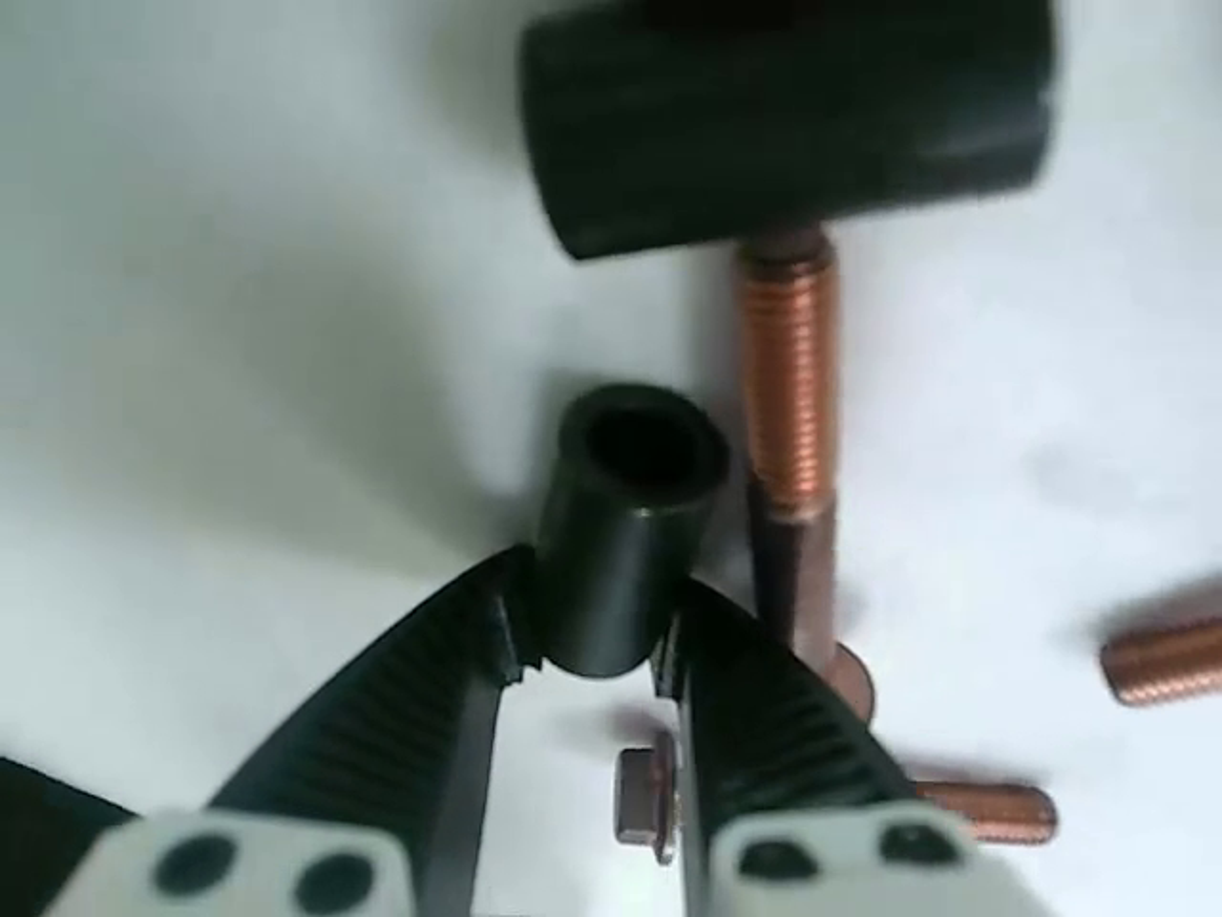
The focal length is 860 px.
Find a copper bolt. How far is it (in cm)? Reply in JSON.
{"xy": [787, 381], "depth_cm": 8.8}
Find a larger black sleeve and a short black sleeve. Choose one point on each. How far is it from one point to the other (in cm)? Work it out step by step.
Larger black sleeve: pixel (783, 117), depth ~ 6.6 cm
Short black sleeve: pixel (623, 528), depth ~ 9.7 cm
Difference across the image ~ 3.6 cm
Depth difference = 9.7 - 6.6 = 3.1 cm
Straight-line distance = sqrt(difference across the image**2 + depth difference**2) = sqrt(3.6**2 + 3.1**2) = 4.8 cm
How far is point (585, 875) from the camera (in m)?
0.21
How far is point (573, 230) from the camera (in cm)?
7.4
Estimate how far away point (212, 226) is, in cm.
9.1
